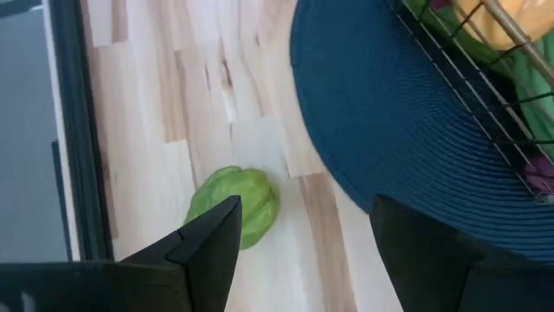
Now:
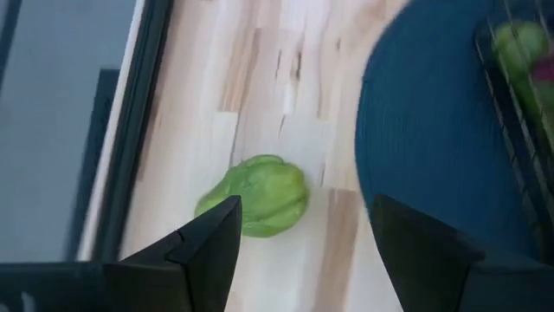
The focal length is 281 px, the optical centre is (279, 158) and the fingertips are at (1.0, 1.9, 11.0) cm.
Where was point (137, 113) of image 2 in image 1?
[89, 180]
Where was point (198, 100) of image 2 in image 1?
[144, 139]
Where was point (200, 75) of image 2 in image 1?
[137, 116]
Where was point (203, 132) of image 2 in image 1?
[159, 167]
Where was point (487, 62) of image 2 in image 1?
[396, 7]
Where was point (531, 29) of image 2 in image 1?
out of view
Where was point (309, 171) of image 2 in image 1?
[271, 167]
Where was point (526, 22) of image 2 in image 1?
out of view
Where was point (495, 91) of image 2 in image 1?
[413, 31]
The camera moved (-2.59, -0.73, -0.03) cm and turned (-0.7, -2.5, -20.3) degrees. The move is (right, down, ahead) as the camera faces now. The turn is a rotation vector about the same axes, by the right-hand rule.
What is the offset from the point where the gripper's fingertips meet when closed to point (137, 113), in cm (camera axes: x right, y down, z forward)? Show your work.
In image 1: (89, 180)
Lens distortion: small
Corrected for the turn = (89, 180) rotated by (0.7, 2.5, 20.3) degrees = (111, 113)
Shift in x = 111 - 137 = -26 px
Pixels from centre = 111 - 279 = -168 px
Depth = (focal length · move right - pixels from centre · move ahead) / shift = (281 · (-2.59) - (-168) · (-0.03)) / (-26) = (-727.79 - 5.04) / (-26) = -732.83 / (-26) = 28.2 cm
Right of the camera ≈ -14.4 cm
Down from the camera ≈ -4.5 cm
From the fingertips = (right, down, depth) - fingertips = (-14.4, -4.5, 28.2) - (1.0, 1.9, 11.0) = (-15.4, -6.4, 17.2) cm
Between the fingers? no
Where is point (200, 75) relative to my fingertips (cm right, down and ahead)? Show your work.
In image 1: (137, 116)
Lens distortion: small
Corrected for the turn = (137, 116) rotated by (0.7, 2.5, 20.3) degrees = (175, 70)
Shift in x = 175 - 200 = -25 px
Pixels from centre = 175 - 279 = -104 px
Depth = (focal length · move right - pixels from centre · move ahead) / shift = (281 · (-2.59) - (-104) · (-0.03)) / (-25) = (-727.79 - 3.12) / (-25) = -730.91 / (-25) = 29.2 cm
Right of the camera = (x - centre x) · depth / focal length = (200 - 279) · 29.2 / 281 = -8.2 cm
Down from the camera = (y - centre y) · depth / focal length = (75 - 158) · 29.2 / 281 = -8.6 cm
From the fingertips = (right, down, depth) - fingertips = (-8.2, -8.6, 29.2) - (1.0, 1.9, 11.0) = (-9.2, -10.5, 18.2) cm
Between the fingers? no
